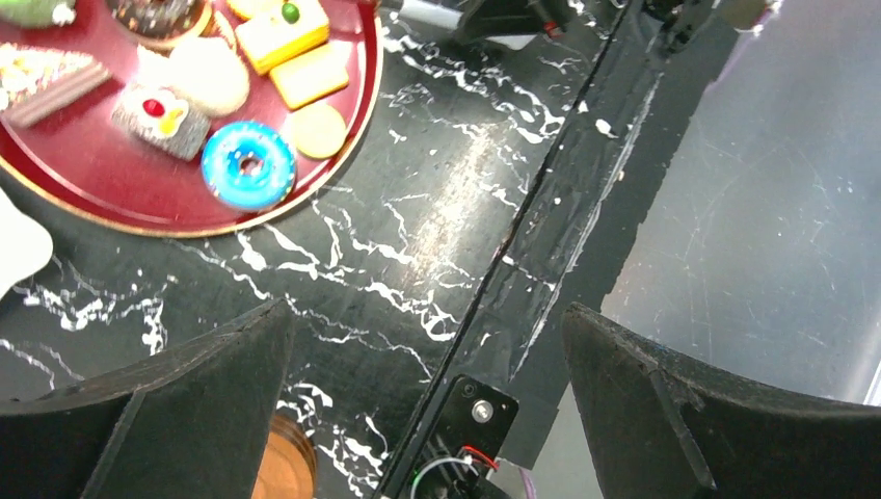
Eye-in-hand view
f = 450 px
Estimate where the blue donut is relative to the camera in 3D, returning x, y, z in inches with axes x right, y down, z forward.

[-5.5, -2.7, 13.5]

